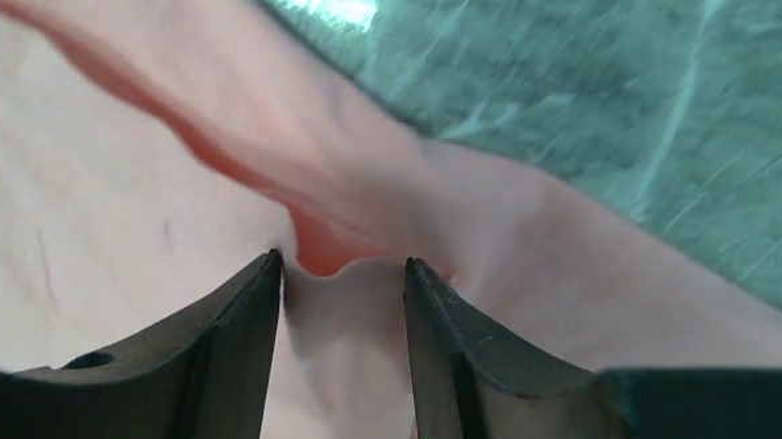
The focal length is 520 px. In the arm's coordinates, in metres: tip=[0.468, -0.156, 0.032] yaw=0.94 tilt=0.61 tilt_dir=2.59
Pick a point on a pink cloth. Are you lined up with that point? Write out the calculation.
Pink cloth: pixel (141, 136)
Spot straight below the gripper: (346, 249)
Gap right in the picture ≈ -0.063 m
Gap up in the picture ≈ 0.034 m
Picture right, in the arm's axes = (cos(yaw), sin(yaw)) = (cos(0.94), sin(0.94)) = (0.590, 0.808)
Picture up, in the arm's axes = (-sin(yaw), cos(yaw)) = (-0.808, 0.590)
Move = gap right × picture right + gap up × picture up = -0.063 × (0.590, 0.808) + 0.034 × (-0.808, 0.590) = (-0.065, -0.031) m
Target = tip + move = (0.468, -0.156) + (-0.065, -0.031) = (0.403, -0.187) m
Length of the move = √((-0.065)² + (-0.031)²) = 0.072 m
Lined up (within 0.02 m)? 0.072 ≥ 0.02, so no
